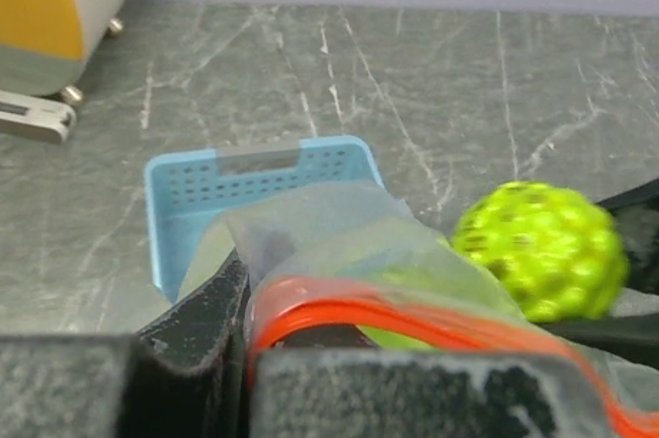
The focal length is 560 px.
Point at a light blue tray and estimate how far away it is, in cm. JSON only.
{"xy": [194, 186], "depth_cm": 53.1}
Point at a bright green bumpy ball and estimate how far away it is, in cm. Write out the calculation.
Position in the image: (540, 236)
Opposite edges: (492, 193), (609, 306)
Size in the image = √((609 - 492)² + (306 - 193)²) = 163 px
Physical size ≈ 6.7 cm
Distance from the camera = focal length × physical size / size in the image = 560 × 6.7 / 163 = 23.0 cm
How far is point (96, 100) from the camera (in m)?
0.635
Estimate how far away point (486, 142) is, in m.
0.669
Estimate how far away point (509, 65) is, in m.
0.755
